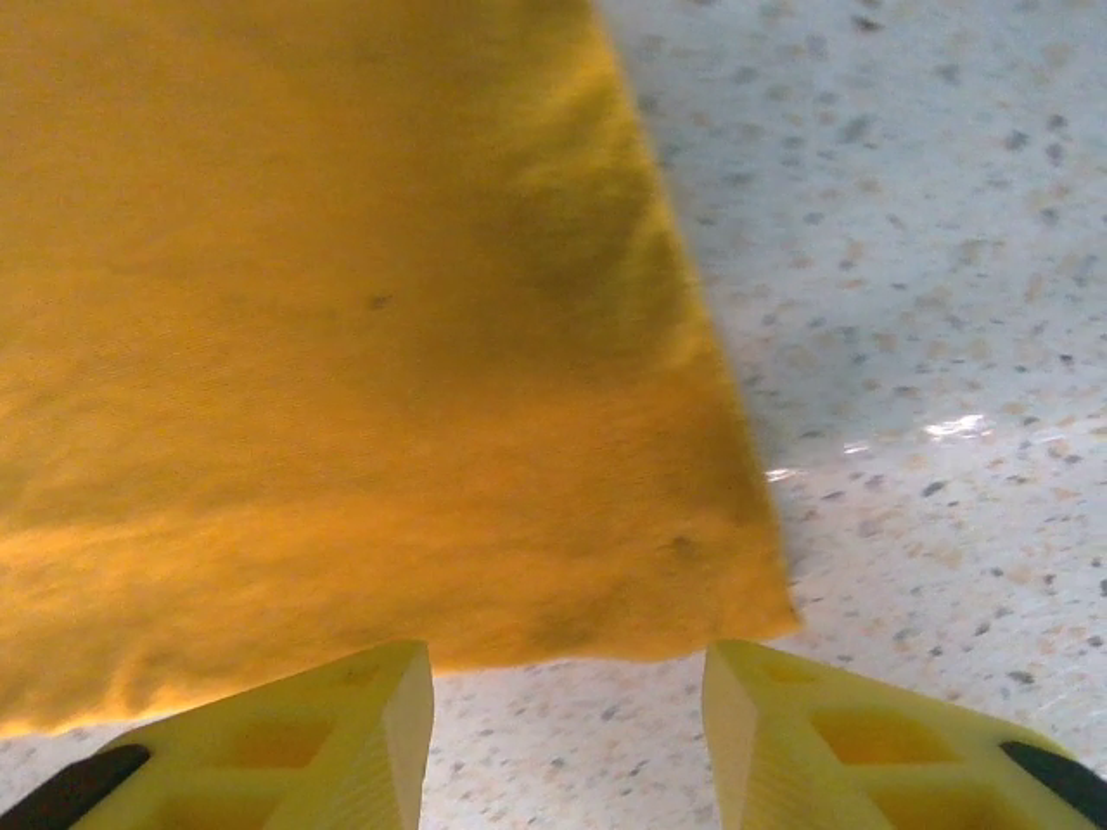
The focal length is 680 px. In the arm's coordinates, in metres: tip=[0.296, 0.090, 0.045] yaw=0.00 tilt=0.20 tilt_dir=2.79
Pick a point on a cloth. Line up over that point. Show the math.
Cloth: at (364, 372)
Going straight down, the gripper lands at: (601, 535)
Gap right in the picture ≈ -0.043 m
Gap up in the picture ≈ 0.030 m
Picture right, in the arm's axes = (cos(yaw), sin(yaw)) = (cos(0.00), sin(0.00)) = (1.000, 0.000)
Picture up, in the arm's axes = (-sin(yaw), cos(yaw)) = (0.000, 1.000)
Move = gap right * picture right + gap up * picture up = -0.043 * (1.000, 0.000) + 0.030 * (0.000, 1.000) = (-0.043, 0.030) m
Target = tip + move = (0.296, 0.090) + (-0.043, 0.030) = (0.253, 0.120) m
Length of the move = sqrt((-0.043)^2 + 0.030^2) = 0.052 m
Lined up before moving (within 0.02 m)? 0.052 >= 0.02, so no
